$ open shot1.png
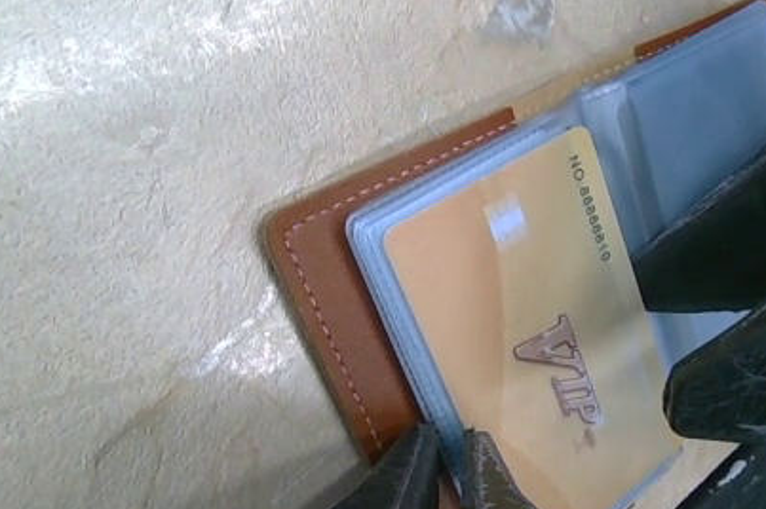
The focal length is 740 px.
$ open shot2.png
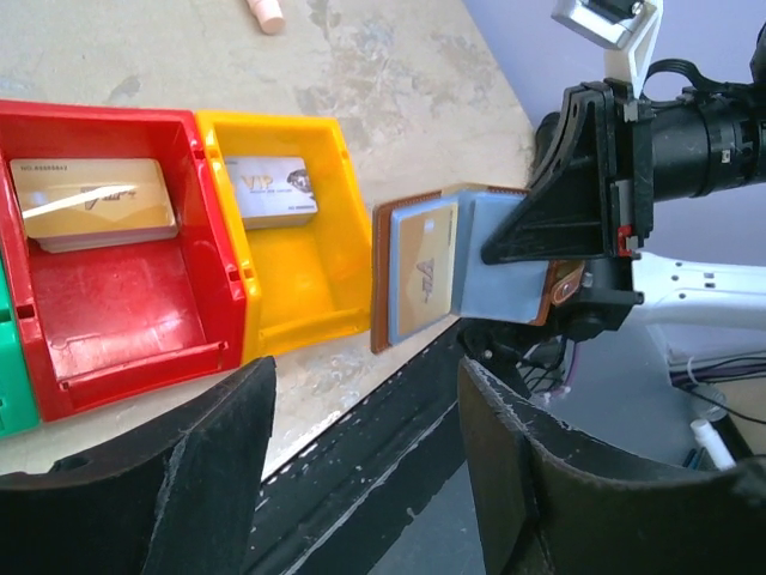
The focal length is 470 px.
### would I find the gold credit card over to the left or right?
left

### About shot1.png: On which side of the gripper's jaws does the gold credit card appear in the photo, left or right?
right

